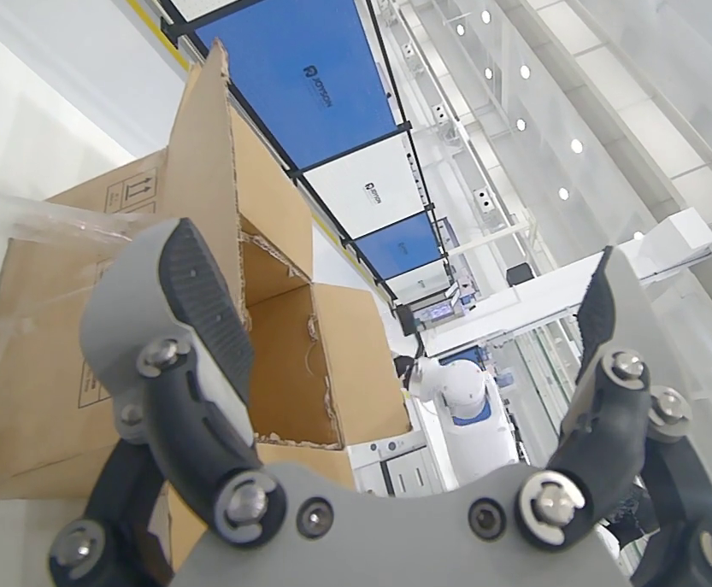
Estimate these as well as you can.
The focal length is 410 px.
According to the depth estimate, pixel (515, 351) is 655 cm from the camera.
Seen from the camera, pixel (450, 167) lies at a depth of 663 cm.
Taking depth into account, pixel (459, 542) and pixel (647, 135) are 588 cm apart.
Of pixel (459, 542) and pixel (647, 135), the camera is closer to pixel (459, 542).
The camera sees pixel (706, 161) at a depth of 414 cm.
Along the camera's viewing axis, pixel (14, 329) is 33 cm out.
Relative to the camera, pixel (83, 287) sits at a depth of 32 cm.
